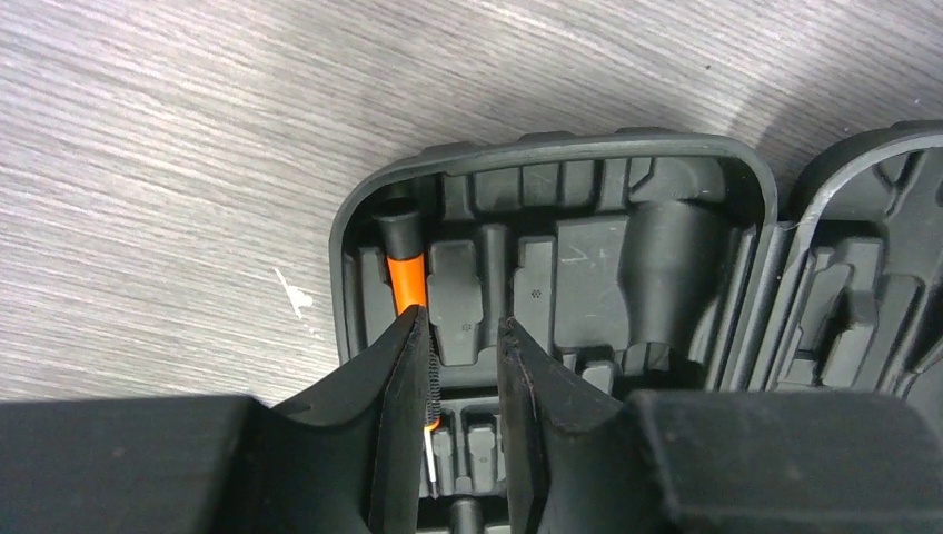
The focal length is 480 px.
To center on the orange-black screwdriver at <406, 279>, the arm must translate left.
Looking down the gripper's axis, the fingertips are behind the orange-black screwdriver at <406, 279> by 0.018 metres.
